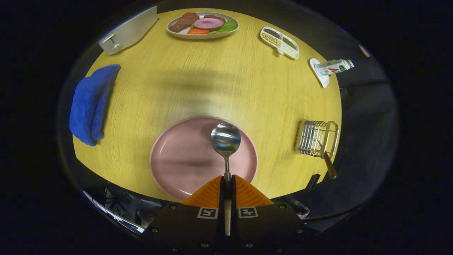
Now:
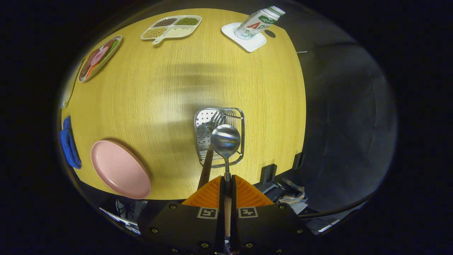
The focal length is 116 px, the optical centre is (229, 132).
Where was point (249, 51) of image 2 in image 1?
[323, 87]
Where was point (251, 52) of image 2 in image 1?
[324, 88]
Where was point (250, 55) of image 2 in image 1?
[322, 90]
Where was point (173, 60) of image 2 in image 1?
[291, 74]
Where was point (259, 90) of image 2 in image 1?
[325, 117]
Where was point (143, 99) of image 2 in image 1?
[270, 94]
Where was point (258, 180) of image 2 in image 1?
[304, 187]
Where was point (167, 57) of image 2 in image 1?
[286, 68]
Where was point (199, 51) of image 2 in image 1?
[303, 75]
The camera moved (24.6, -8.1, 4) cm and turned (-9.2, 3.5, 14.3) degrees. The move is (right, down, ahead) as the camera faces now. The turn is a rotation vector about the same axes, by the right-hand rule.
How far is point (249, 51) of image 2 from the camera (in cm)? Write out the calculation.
Match in image 1: (323, 87)
Lens distortion: too large to triangulate
Depth ≈ 26.6 cm
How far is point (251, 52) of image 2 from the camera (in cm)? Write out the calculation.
Match in image 1: (324, 88)
Lens distortion: too large to triangulate
Depth ≈ 27.3 cm
